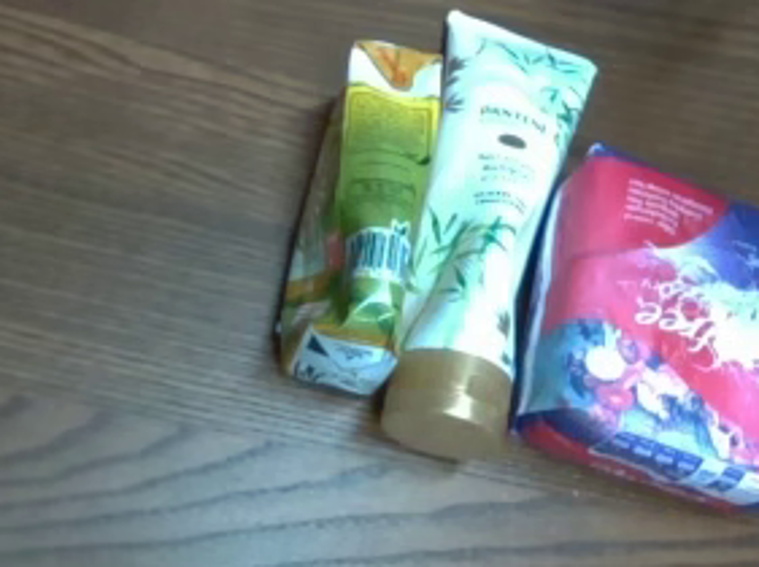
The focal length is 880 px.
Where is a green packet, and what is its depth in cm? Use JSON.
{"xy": [341, 303], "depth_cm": 31.0}
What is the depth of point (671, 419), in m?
0.34
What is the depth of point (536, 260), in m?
0.37
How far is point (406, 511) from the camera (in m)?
0.35
